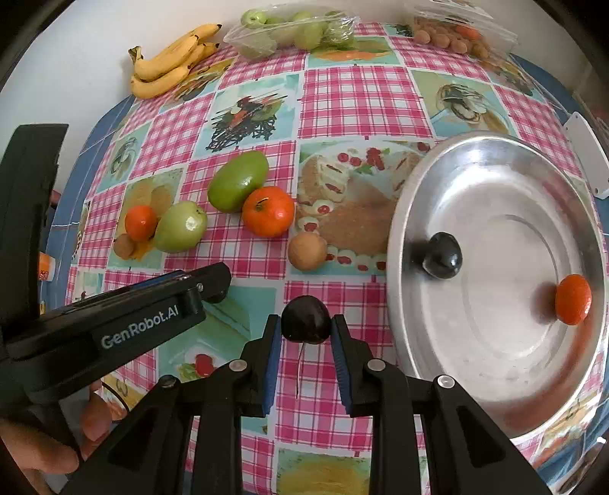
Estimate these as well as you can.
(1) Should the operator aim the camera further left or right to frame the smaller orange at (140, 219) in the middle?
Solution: Left
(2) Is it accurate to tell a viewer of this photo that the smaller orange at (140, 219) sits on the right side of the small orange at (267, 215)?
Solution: No
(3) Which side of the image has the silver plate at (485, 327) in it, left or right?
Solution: Right
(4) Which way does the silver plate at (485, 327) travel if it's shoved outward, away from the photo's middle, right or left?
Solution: Right
